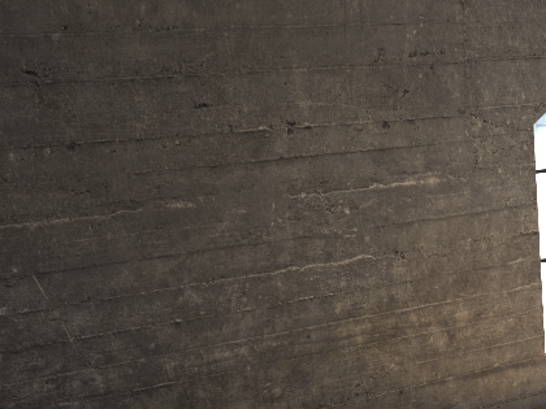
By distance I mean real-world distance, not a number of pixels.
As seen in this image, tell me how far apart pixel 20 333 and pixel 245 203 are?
108 cm

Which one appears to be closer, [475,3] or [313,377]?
[313,377]

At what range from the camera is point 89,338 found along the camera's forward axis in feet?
14.4

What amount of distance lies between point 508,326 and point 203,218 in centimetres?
176

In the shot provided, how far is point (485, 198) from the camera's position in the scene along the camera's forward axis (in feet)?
17.9

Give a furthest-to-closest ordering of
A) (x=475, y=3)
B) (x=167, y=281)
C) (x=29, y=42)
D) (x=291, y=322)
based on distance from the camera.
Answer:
(x=475, y=3) > (x=291, y=322) > (x=167, y=281) > (x=29, y=42)

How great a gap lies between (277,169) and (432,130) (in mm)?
855

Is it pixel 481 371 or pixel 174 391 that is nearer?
pixel 174 391

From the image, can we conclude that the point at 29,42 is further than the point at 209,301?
No

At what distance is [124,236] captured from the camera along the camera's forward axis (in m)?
4.46

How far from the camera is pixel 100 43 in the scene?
437 centimetres

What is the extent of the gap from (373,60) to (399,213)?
27.4 inches

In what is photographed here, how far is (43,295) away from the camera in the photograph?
4.29 metres

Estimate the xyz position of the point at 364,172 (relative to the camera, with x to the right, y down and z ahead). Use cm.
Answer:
(40, -14, 507)

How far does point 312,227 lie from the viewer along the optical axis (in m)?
4.93

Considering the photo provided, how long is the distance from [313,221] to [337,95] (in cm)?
56

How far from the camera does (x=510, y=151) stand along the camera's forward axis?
18.1ft

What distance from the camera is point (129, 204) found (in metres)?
4.46

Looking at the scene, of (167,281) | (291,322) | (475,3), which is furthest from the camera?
(475,3)

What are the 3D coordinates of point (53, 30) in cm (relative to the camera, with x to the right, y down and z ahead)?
(-82, -65, 427)

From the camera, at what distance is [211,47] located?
15.2 feet

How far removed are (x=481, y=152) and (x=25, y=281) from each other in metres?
2.30

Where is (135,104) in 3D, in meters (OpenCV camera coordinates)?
(-0.54, -0.39, 4.46)
